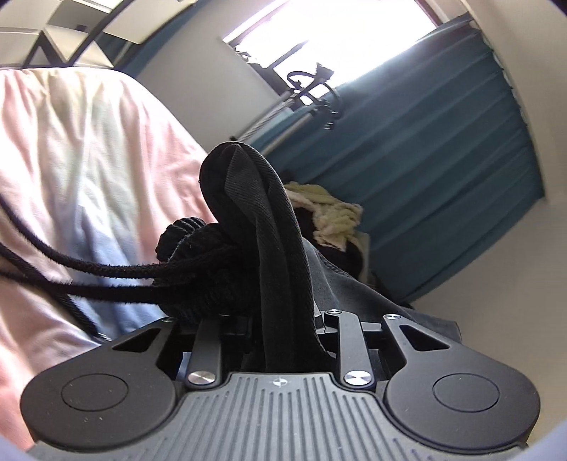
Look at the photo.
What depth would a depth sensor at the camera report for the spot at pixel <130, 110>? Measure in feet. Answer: 1.2 feet.
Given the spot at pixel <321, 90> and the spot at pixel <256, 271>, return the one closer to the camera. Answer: The spot at pixel <256, 271>.
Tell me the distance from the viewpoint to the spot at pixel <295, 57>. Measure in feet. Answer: 4.6 feet.
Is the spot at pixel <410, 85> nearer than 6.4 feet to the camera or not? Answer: Yes.
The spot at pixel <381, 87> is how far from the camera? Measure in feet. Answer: 4.3 feet.
